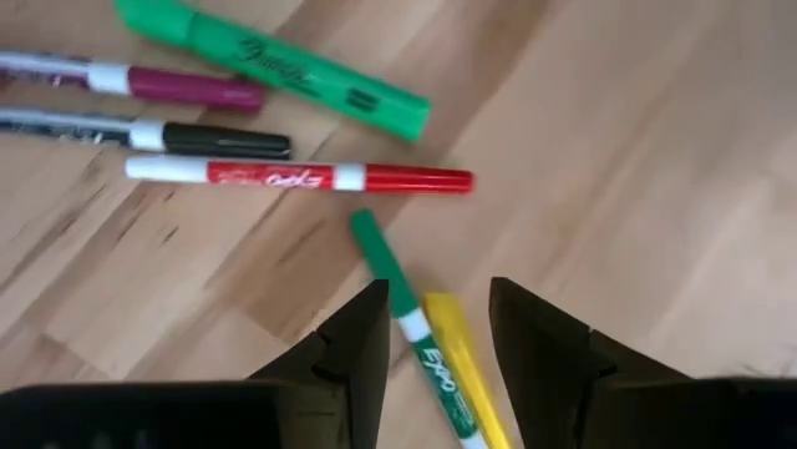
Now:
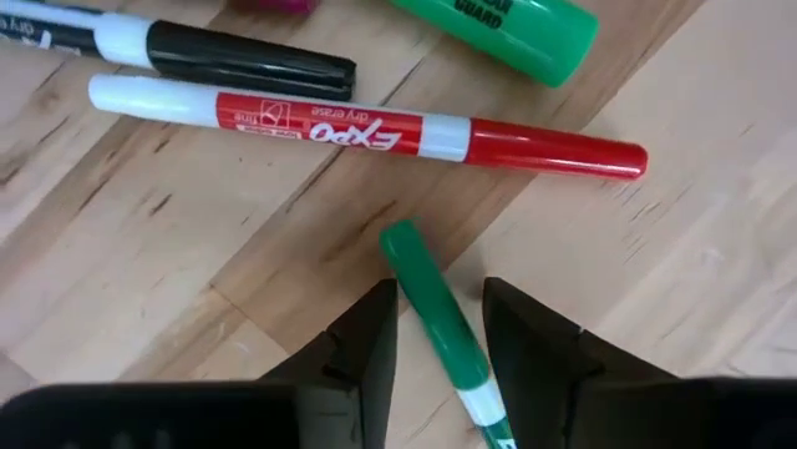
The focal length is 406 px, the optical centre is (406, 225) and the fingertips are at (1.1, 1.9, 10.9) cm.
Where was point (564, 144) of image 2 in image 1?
[423, 174]
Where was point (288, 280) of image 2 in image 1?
[258, 276]
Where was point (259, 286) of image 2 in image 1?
[238, 283]
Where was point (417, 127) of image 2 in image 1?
[333, 172]
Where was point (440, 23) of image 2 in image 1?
[340, 111]
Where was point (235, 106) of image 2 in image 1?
[219, 169]
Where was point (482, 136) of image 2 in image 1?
[373, 174]
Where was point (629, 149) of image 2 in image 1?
[464, 174]
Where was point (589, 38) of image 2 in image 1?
[426, 114]
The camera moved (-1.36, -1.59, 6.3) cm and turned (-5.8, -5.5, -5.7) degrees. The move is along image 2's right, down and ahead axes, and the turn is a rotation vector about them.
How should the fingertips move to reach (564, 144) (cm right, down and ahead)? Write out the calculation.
Same point in image 1: (423, 174)
Lens distortion: small
Without the rotation = (423, 174) rotated by (5.8, 5.5, 5.7) degrees = (470, 135)
Shift in x = 470 - 564 = -94 px
Pixels from centre = 470 - 406 = 64 px
Depth = (focal length · move right - pixels from centre · move ahead) / shift = (406 · (-1.36) - 64 · 6.3) / (-94) = (-552.16 - 403.2) / (-94) = -955.36 / (-94) = 10.2 cm
Right of the camera = (x - centre x) · depth / focal length = (564 - 406) · 10.2 / 406 = 4.0 cm
Down from the camera = (y - centre y) · depth / focal length = (144 - 225) · 10.2 / 406 = -2.0 cm
From the fingertips = (right, down, depth) - fingertips = (4.0, -2.0, 10.2) - (1.1, 1.9, 10.9) = (2.9, -3.9, -0.7) cm
Between the fingers? no
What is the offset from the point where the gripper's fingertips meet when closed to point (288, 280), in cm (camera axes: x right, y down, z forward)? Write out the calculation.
Same point in image 1: (258, 276)
Lens distortion: small
Without the rotation = (258, 276) rotated by (5.8, 5.5, 5.7) degrees = (299, 221)
Shift in y = 221 - 280 = -59 px
Pixels from centre = 221 - 225 = -4 px
Depth = (focal length · move down - pixels from centre · move ahead) / shift = (406 · (-1.59) - (-4) · 6.3) / (-59) = (-645.54 - (-25.2)) / (-59) = -620.34 / (-59) = 10.5 cm
Right of the camera = (x - centre x) · depth / focal length = (288 - 406) · 10.5 / 406 = -3.1 cm
Down from the camera = (y - centre y) · depth / focal length = (280 - 225) · 10.5 / 406 = 1.4 cm
From the fingertips = (right, down, depth) - fingertips = (-3.1, 1.4, 10.5) - (1.1, 1.9, 10.9) = (-4.2, -0.5, -0.4) cm
Between the fingers? maybe
